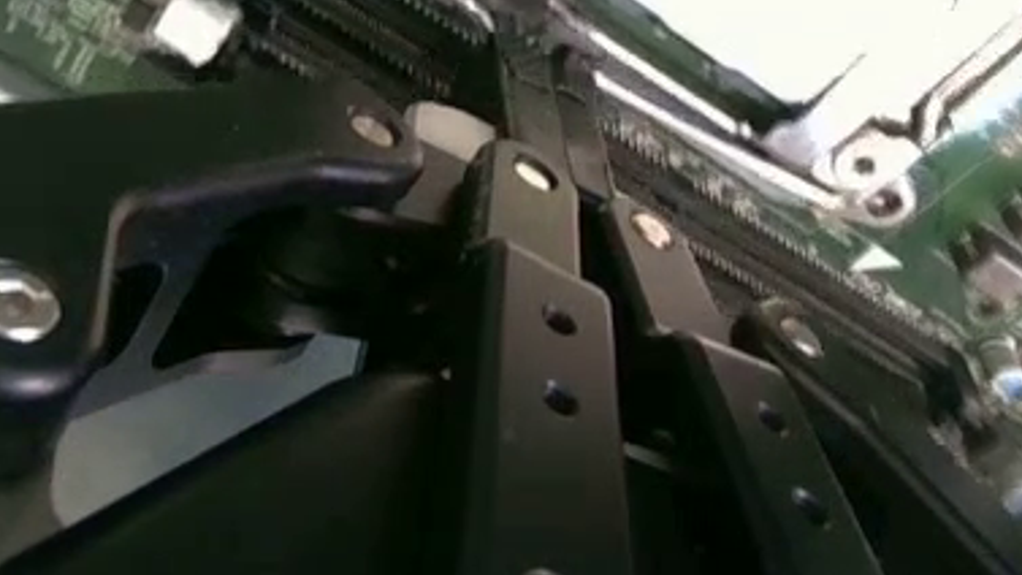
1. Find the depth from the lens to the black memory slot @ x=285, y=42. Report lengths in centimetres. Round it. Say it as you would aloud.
sixteen centimetres
